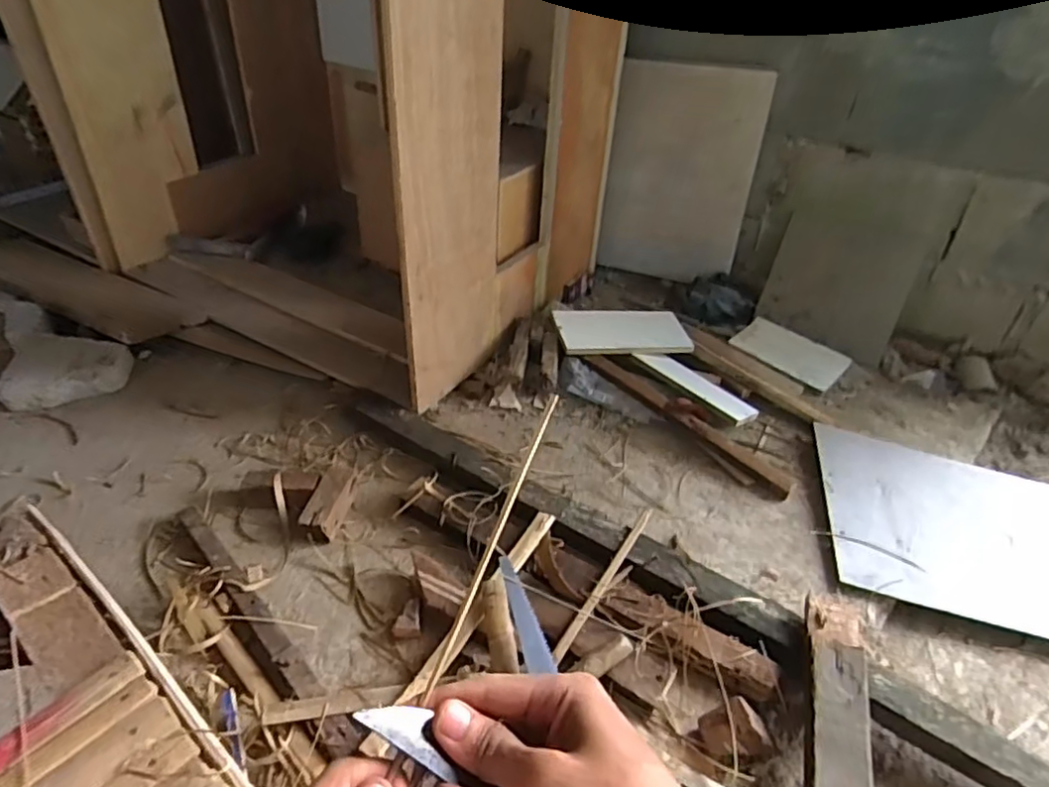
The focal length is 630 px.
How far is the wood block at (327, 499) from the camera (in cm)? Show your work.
Opposite edges: (349, 467), (311, 538)
True size ≈ 13.2 cm
Apparent size = sqrt((349 - 311)^2 + (538 - 467)^2) = 81 px
Depth = focal length * true size / apparent size = 630 * 13.2 / 81 = 102.7 cm
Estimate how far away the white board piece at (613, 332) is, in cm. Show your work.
Opposite edges: (558, 332), (687, 333)
True size ≈ 28.4 cm
Apparent size = sqrt((687 - 558)^2 + (333 - 332)^2) = 129 px
Depth = focal length * true size / apparent size = 630 * 28.4 / 129 = 138.7 cm
